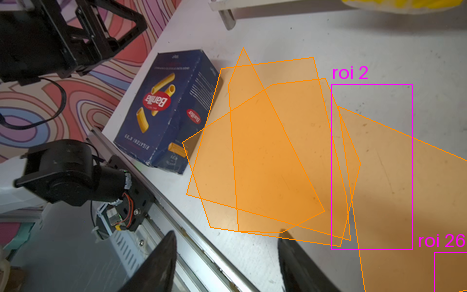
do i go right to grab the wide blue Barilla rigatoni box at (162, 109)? no
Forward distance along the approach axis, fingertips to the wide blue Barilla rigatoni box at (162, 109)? About 21.2 cm along the axis.
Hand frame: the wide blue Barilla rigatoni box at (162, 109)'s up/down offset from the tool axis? About 1.4 cm up.
